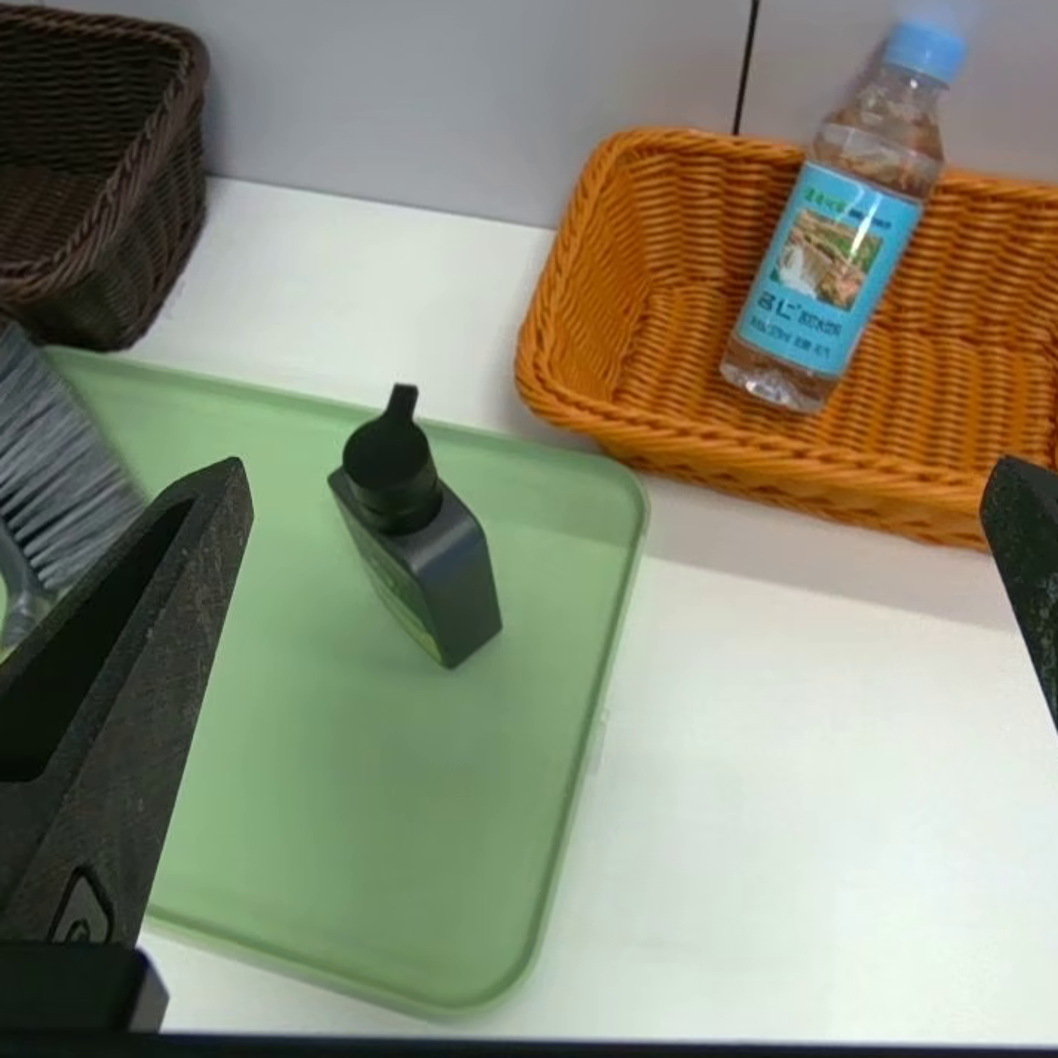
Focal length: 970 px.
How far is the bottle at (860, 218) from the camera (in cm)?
43.8
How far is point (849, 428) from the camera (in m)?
0.50
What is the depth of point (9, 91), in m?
0.59
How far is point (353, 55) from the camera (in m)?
0.53
